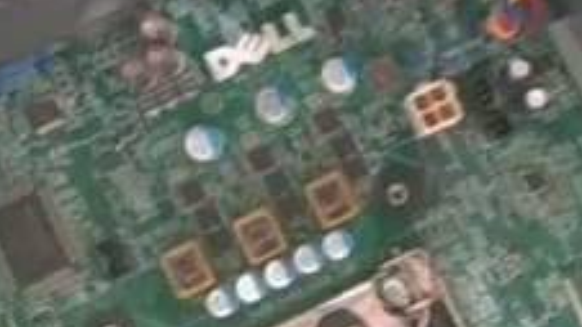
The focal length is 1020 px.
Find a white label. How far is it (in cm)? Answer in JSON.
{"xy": [274, 39], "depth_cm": 24.7}
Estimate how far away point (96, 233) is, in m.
0.24
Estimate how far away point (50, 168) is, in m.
0.25
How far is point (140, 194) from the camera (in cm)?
24.5
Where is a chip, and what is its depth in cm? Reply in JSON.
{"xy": [21, 222], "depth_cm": 24.4}
